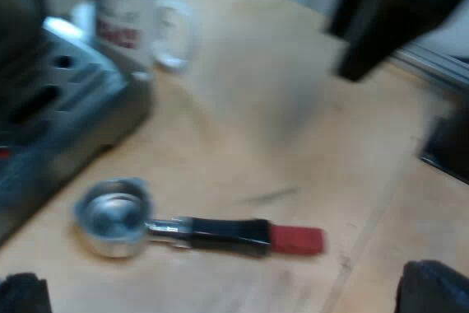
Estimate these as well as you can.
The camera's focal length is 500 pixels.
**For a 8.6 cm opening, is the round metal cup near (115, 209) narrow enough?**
yes

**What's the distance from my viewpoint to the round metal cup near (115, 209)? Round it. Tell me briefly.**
Maybe 42 cm.

